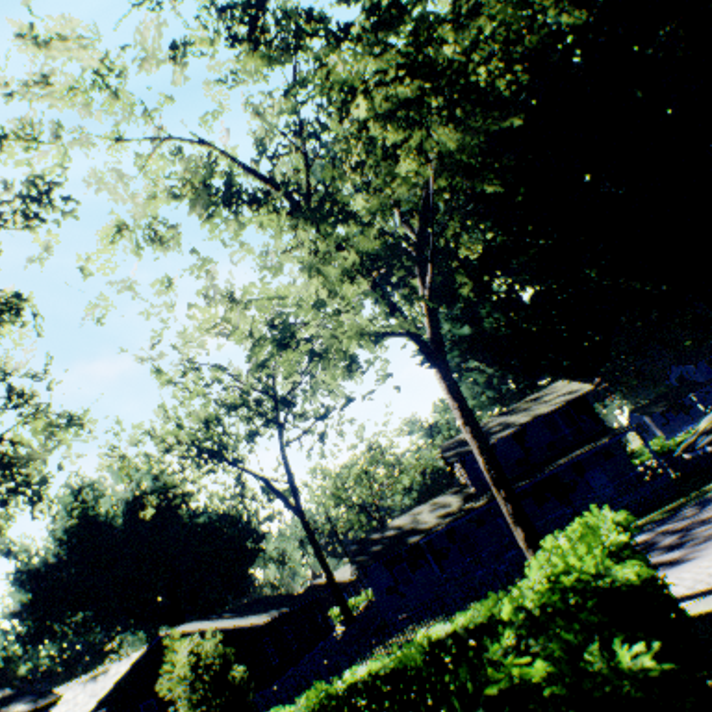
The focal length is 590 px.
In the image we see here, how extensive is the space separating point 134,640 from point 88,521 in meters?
18.3

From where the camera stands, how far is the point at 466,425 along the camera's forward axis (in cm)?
1987

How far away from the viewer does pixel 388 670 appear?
571 inches

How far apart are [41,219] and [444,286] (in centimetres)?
2717

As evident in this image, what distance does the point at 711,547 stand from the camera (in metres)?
19.9

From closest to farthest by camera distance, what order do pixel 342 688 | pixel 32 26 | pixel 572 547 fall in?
pixel 572 547 → pixel 32 26 → pixel 342 688

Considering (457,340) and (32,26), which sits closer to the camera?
(32,26)

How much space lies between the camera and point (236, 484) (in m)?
56.3

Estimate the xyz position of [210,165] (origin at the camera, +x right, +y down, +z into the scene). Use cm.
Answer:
(-458, -593, 1819)

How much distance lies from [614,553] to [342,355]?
527 inches

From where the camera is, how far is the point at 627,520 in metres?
14.3

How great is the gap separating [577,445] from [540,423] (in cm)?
309

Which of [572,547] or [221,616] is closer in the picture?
[572,547]

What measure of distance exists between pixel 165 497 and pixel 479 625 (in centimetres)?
5793

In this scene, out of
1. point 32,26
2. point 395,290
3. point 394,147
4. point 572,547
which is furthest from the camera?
point 395,290

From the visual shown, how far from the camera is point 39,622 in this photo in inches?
2104

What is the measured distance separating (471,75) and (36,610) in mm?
59390

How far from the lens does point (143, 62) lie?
61.5ft

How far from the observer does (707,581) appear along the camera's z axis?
1651 cm

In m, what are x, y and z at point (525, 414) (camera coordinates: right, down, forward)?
(12.39, 4.32, 45.29)

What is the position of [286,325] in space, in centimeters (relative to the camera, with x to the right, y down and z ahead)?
(-227, -99, 1877)

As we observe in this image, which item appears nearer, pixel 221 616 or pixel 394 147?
pixel 394 147

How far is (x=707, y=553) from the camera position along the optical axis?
19473 mm
